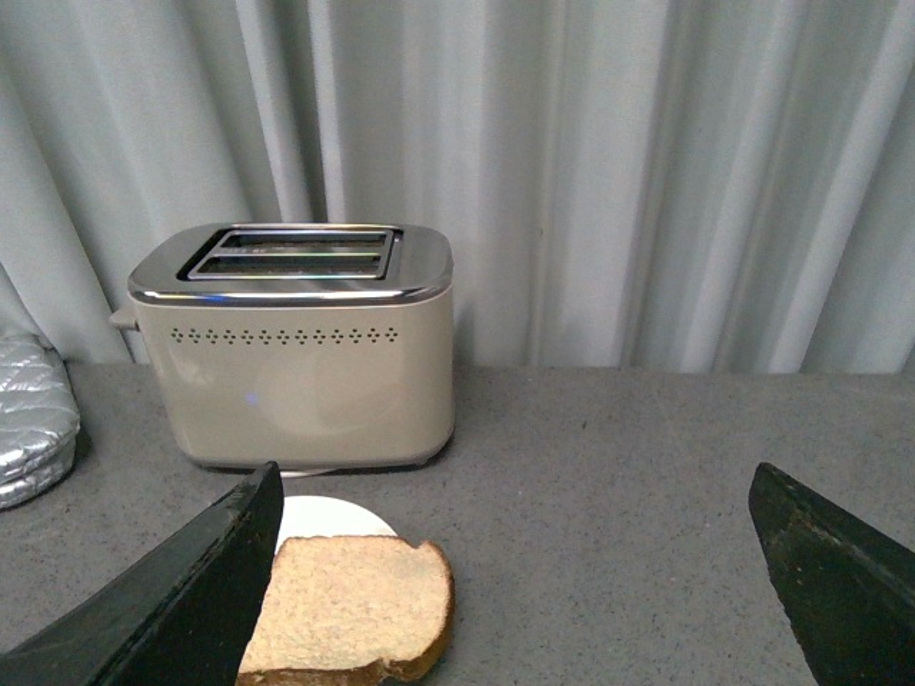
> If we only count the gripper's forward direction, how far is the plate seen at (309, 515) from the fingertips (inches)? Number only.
9.8
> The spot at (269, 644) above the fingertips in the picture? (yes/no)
no
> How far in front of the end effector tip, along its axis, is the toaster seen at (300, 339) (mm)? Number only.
297
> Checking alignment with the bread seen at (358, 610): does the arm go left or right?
left
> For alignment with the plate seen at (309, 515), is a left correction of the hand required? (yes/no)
yes
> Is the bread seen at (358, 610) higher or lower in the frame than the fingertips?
lower
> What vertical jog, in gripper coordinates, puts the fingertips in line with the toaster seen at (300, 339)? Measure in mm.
down by 137
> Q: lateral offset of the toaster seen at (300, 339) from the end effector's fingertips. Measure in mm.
left by 127
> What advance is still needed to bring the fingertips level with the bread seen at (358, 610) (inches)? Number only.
6.1
